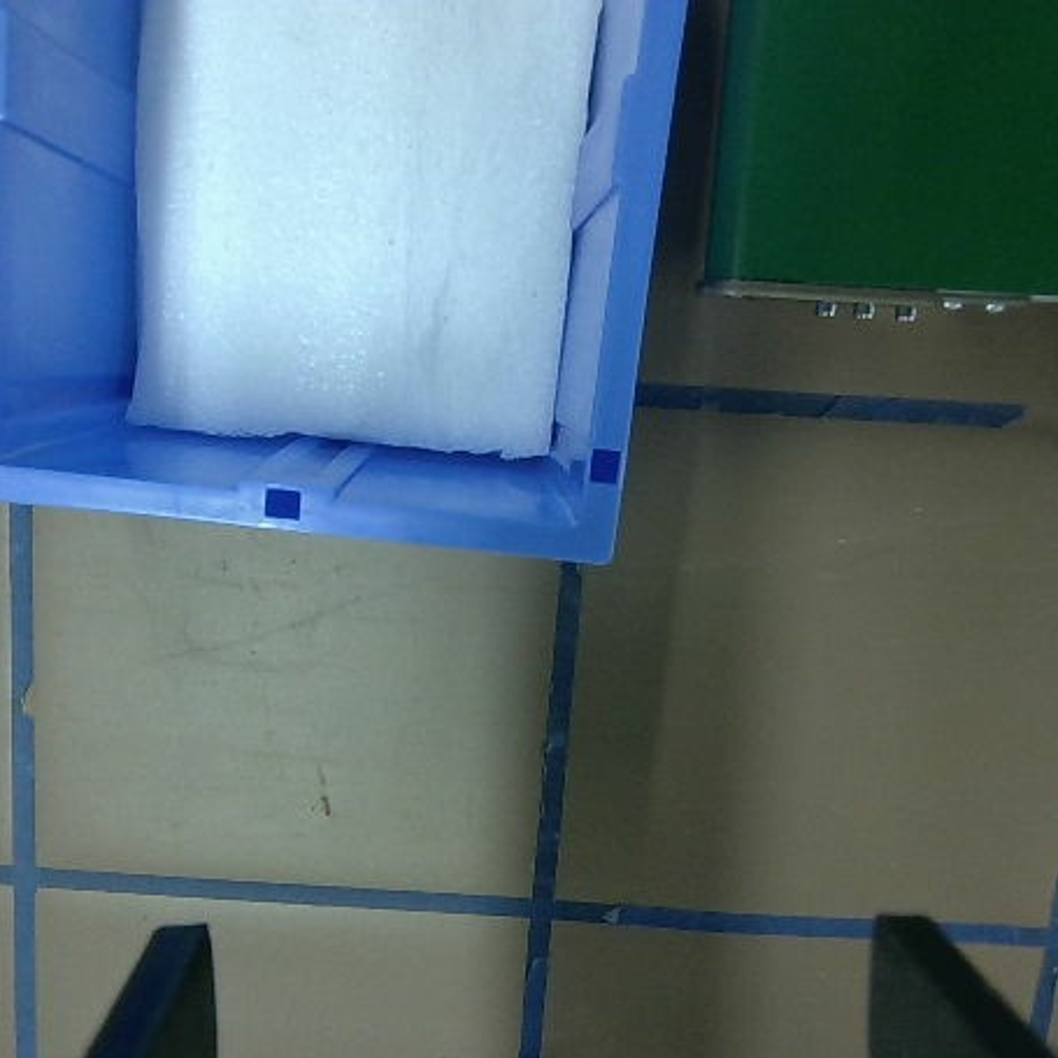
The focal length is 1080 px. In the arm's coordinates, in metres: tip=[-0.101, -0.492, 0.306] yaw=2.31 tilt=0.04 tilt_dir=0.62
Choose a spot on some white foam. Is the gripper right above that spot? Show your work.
White foam: pixel (359, 163)
Going straight down, the gripper lands at: (487, 588)
Gap right in the picture ≈ -0.046 m
Gap up in the picture ≈ 0.169 m
Picture right, in the arm's axes = (cos(yaw), sin(yaw)) = (cos(2.31), sin(2.31)) = (-0.674, 0.739)
Picture up, in the arm's axes = (-sin(yaw), cos(yaw)) = (-0.739, -0.674)
Move = gap right · picture right + gap up · picture up = -0.046 · (-0.674, 0.739) + 0.169 · (-0.739, -0.674) = (-0.094, -0.148) m
Goal = tip + move = (-0.101, -0.492) + (-0.094, -0.148) = (-0.195, -0.640) m
Length of the move = √((-0.094)² + (-0.148)²) = 0.175 m
Lined up (within 0.02 m)? 0.175 ≥ 0.02, so no
